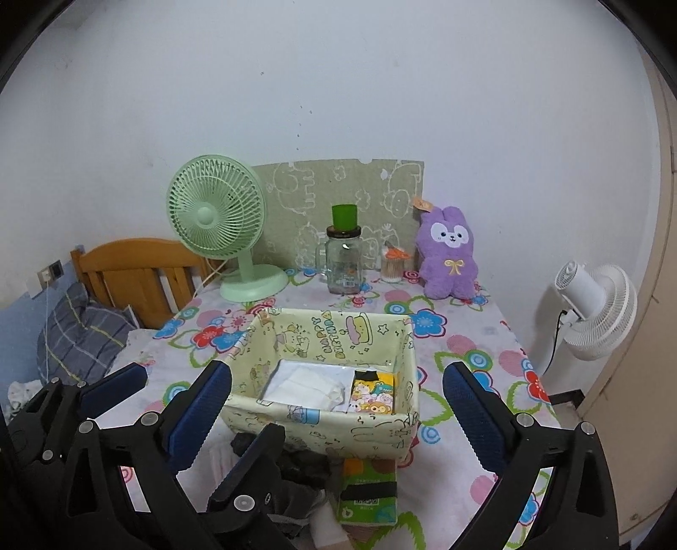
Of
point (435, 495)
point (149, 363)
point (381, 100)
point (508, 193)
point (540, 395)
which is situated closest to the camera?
point (435, 495)

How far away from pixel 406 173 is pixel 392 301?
0.305 meters

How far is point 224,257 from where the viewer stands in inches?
19.82

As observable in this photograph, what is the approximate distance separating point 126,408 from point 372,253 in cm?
63.4

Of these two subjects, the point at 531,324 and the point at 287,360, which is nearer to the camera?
the point at 287,360

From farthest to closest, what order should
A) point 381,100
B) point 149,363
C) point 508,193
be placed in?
point 508,193
point 381,100
point 149,363

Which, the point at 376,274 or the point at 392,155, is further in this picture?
the point at 376,274

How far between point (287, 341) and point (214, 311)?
0.847 ft

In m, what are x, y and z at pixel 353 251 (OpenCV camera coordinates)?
(0.036, -0.078, 0.524)

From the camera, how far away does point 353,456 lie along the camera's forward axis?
8.90 inches

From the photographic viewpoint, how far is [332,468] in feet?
0.769

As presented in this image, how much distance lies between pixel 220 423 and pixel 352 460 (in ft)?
0.577

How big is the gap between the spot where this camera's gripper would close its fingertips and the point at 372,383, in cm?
19.3

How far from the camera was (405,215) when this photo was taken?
1.987ft

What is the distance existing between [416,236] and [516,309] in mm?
436

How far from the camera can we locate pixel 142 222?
2.261 ft

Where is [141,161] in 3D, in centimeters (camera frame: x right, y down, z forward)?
(-63.0, -41.4, 58.8)

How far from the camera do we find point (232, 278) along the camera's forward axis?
0.613 meters

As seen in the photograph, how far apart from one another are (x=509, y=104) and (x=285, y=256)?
73.7cm

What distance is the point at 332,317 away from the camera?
0.328 m

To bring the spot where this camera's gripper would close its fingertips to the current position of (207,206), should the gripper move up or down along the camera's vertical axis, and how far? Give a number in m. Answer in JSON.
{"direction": "up", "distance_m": 0.186}

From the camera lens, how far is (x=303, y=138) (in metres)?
0.545

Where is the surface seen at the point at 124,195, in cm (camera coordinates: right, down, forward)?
(-74.8, -33.5, 64.6)

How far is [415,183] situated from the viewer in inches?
22.23

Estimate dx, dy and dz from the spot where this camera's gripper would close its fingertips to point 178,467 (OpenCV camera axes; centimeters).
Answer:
(-4.8, 1.7, -7.5)

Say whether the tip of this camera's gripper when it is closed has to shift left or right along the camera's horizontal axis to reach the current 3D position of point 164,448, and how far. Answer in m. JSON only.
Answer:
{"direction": "left", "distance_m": 0.052}
